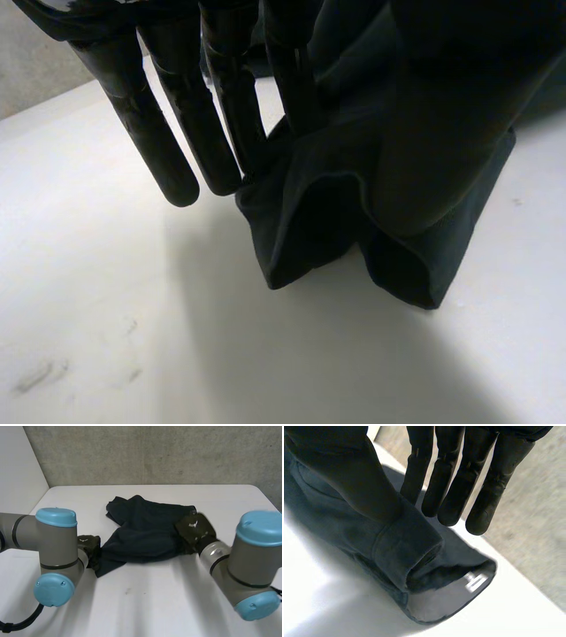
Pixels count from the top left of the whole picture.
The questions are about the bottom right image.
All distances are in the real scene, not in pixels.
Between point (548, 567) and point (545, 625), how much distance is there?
198mm

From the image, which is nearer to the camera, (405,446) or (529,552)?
(529,552)

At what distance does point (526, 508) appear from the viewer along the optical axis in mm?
573

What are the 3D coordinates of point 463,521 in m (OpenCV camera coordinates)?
(0.157, -0.035, 0.682)

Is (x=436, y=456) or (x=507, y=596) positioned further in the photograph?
(x=436, y=456)

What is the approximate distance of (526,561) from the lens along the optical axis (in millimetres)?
588

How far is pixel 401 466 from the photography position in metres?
0.790

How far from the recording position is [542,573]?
56.8cm

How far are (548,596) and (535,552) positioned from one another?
151mm

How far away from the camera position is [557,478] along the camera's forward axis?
0.522m

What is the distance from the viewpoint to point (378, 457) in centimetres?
69.3

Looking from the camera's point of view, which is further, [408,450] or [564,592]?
[408,450]

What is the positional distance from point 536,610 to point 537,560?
0.578 feet

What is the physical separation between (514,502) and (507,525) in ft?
0.271

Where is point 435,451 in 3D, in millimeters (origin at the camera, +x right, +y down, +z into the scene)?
(48, -327, 721)

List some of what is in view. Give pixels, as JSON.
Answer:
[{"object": "rolled waistband", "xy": [394, 545]}, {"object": "white label", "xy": [474, 581]}]

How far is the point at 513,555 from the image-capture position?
1.992ft

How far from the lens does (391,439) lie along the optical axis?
0.837 meters
